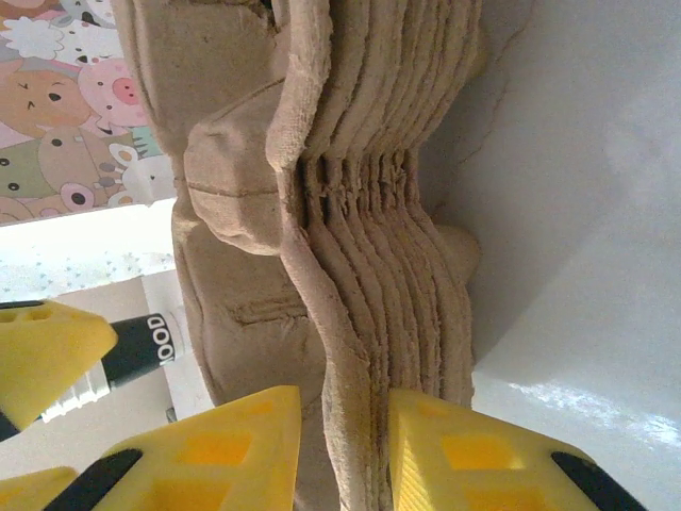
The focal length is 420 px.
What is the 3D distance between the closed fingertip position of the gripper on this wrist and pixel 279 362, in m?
0.081

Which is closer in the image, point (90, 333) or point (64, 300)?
point (90, 333)

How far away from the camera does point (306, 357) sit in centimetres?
17.1

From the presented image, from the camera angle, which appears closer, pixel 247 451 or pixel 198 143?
pixel 247 451

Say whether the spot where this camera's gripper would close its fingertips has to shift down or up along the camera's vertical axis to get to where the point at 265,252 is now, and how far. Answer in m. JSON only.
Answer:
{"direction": "up", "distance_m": 0.034}

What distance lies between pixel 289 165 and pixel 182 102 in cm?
7.3

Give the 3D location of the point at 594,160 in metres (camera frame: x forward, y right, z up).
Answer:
(0.109, 0.067, 0.025)

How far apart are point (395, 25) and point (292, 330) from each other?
0.125 m

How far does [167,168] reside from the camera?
0.282 metres

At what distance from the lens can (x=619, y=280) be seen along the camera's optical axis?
0.364 feet

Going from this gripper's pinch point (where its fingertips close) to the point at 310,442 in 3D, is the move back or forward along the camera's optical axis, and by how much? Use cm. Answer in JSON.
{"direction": "forward", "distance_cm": 4.9}

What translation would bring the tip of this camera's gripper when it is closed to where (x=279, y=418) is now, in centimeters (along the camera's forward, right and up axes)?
(-2.0, -1.2, 0.5)

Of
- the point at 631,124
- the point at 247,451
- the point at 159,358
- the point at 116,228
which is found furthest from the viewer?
the point at 159,358

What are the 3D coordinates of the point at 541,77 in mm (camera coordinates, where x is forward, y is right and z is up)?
(114, 56, 49)

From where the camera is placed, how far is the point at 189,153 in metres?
0.113

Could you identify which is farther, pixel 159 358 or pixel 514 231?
pixel 159 358

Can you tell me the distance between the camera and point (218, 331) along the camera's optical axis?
16.3 centimetres

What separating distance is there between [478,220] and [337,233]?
7.1cm

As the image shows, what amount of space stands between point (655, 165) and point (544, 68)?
3.8 centimetres

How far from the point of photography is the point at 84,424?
68.7cm

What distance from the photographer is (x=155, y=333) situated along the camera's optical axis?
20.09 inches

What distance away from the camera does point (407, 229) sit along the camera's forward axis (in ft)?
0.337

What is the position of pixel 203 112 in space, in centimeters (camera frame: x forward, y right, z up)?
(13.5, -4.4, 4.6)

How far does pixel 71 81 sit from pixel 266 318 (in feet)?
0.799

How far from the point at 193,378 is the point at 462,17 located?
0.545m

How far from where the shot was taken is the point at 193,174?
11.3cm

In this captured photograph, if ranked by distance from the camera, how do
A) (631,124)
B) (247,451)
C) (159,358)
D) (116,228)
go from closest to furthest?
(247,451) < (631,124) < (116,228) < (159,358)
